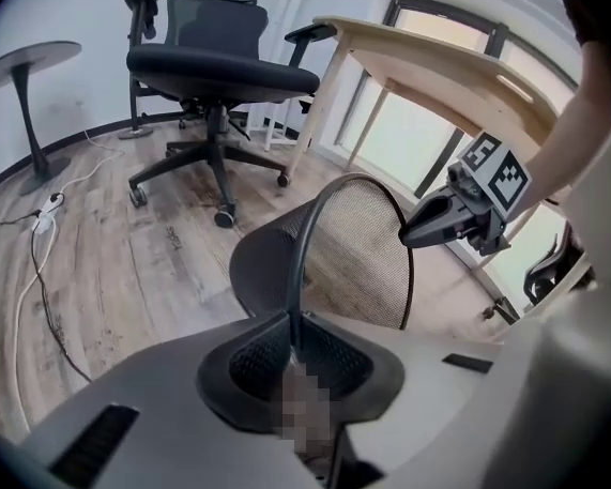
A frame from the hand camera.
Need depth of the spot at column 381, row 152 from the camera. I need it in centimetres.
129.2 cm

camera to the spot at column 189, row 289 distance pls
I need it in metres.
0.322 m

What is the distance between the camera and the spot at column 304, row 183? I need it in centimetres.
85.6 cm

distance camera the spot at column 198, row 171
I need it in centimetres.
63.1 cm

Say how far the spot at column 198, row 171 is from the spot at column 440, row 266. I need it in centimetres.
135.0 cm

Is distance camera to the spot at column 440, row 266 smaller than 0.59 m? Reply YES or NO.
NO

